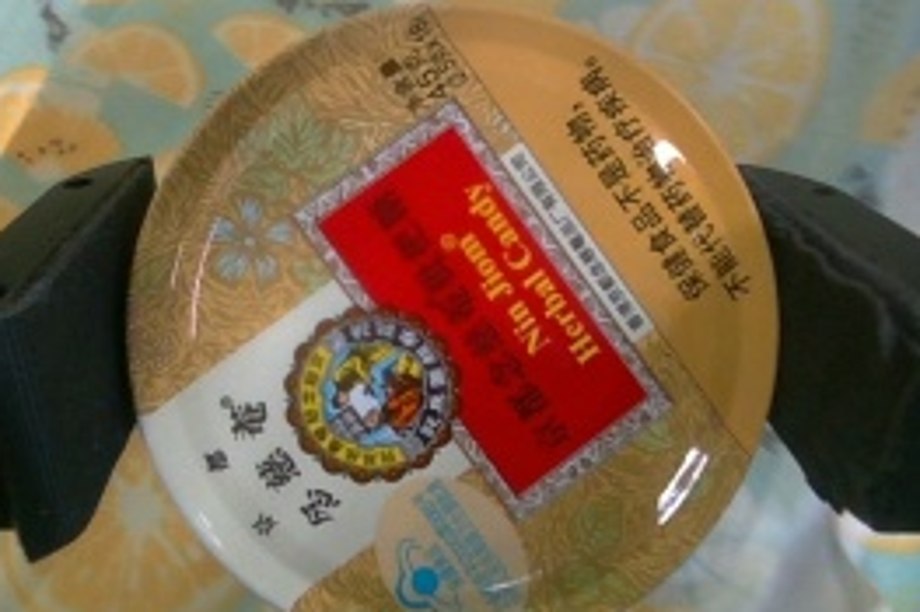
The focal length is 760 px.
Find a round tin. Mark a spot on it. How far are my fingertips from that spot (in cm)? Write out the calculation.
Where the fingertips would meet: pixel (421, 247), depth ≈ 10.8 cm
Round tin: pixel (453, 278), depth ≈ 7.3 cm
Forward = object depth − fingertip depth = 7.3 − 10.8 = -3.5 cm
Right of the fingertips ≈ 0.1 cm
Down from the fingertips ≈ 0.4 cm
Total distance = √(forward² + right² + down²) = √((-3.5)² + 0.1² + 0.4²) = 3.5 cm
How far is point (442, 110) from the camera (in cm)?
7.3
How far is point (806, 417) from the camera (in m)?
0.076
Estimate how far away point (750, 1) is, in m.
0.184
